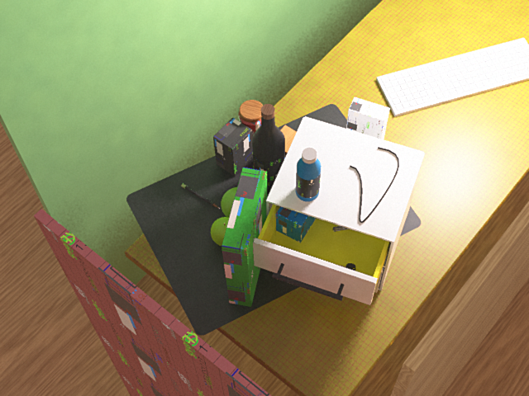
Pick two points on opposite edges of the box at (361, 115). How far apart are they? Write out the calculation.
Real span ≈ 9.4 cm
Edges: (348, 112), (386, 123)
Span in the image = √((386 − 348)² + (123 − 112)²) = 40 px
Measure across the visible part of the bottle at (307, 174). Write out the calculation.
Real span ≈ 4.8 cm
Edges: (296, 174), (320, 174)
Span in the image = 320 − 296 = 24 px
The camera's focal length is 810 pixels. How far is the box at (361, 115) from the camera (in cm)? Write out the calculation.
Depth = focal length × real span / span in the image = 810 × 9.4 / 40 = 190.3 cm
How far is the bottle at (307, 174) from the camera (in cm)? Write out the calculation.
Depth = focal length × real span / span in the image = 810 × 4.8 / 24 = 162.0 cm
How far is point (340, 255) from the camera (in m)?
1.755
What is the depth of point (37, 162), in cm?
195.6
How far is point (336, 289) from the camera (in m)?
1.694
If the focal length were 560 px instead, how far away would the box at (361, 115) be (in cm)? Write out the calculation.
Depth = focal length × real span / span in the image = 560 × 9.4 / 40 = 131.6 cm
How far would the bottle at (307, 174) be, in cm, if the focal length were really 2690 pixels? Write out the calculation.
Depth = focal length × real span / span in the image = 2690 × 4.8 / 24 = 538.0 cm
